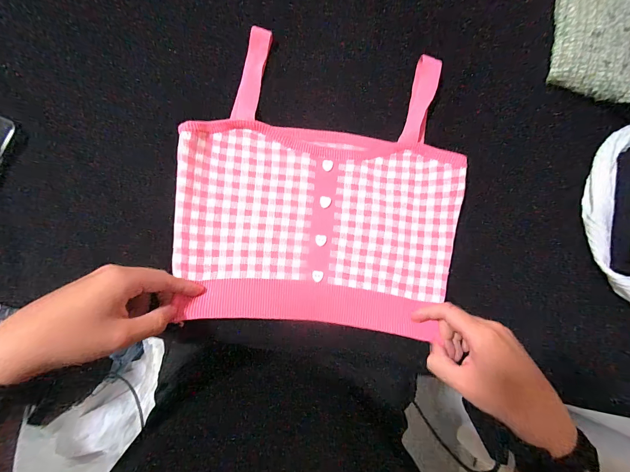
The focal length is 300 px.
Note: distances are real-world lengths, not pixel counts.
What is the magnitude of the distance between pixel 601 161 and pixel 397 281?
1.016 ft

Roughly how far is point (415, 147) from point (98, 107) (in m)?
0.451

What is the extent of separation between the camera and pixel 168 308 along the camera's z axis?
28.3 centimetres

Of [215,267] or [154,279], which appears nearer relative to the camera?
[154,279]

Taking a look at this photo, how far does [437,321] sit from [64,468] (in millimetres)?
775

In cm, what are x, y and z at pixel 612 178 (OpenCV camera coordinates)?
(37.1, -7.2, 37.0)

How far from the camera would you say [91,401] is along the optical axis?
617 mm

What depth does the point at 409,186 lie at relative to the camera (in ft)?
1.184

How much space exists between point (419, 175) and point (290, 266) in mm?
191

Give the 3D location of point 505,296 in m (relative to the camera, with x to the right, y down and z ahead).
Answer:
(0.333, 0.106, 0.521)

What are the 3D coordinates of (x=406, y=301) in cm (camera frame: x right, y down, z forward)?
(10.4, 7.5, 34.0)

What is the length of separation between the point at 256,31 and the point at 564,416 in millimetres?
509

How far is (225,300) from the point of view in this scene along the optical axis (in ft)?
1.062

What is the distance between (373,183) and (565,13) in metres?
0.344

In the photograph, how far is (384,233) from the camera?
346 millimetres

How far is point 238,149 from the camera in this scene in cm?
34.8

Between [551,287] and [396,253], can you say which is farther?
[551,287]

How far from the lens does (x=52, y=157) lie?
370 millimetres

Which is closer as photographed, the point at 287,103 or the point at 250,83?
the point at 250,83

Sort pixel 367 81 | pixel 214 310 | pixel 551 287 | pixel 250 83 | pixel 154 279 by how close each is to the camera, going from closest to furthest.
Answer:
pixel 154 279 → pixel 214 310 → pixel 250 83 → pixel 551 287 → pixel 367 81

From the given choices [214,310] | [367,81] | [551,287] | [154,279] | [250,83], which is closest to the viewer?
[154,279]

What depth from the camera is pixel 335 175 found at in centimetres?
35.4

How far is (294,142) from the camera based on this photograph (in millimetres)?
354
